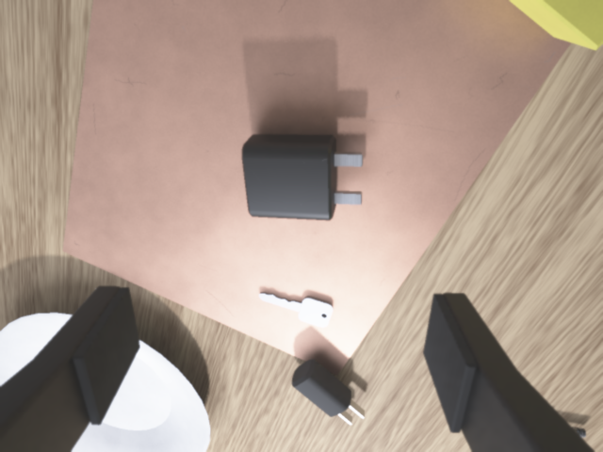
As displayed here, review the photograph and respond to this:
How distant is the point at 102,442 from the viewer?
40.6 centimetres

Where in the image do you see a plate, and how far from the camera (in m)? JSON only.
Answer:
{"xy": [138, 405], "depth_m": 0.379}

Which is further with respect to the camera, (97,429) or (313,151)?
(97,429)

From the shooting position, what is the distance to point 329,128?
0.23 meters

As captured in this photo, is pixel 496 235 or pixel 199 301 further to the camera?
pixel 199 301

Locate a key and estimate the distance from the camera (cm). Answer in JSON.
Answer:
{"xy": [305, 308], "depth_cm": 29.0}

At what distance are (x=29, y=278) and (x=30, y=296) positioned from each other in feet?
0.06

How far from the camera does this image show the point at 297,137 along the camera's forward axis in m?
0.23

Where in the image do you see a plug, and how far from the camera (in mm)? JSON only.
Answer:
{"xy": [325, 390], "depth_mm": 302}

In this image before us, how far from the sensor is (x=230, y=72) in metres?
0.23

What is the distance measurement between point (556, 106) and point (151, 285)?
273mm

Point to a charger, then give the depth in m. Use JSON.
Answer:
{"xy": [295, 176], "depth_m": 0.219}

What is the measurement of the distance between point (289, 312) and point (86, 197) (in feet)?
0.51

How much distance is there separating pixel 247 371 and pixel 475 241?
19.9cm

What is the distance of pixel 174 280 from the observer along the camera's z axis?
0.998ft

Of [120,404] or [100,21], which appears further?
[120,404]

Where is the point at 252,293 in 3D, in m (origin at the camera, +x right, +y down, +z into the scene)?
(-0.034, 0.046, 0.296)

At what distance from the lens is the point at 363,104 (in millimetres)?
221

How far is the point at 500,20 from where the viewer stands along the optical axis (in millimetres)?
192

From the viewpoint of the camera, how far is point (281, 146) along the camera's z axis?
216mm

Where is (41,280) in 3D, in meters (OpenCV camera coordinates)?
(-0.201, 0.042, 0.332)
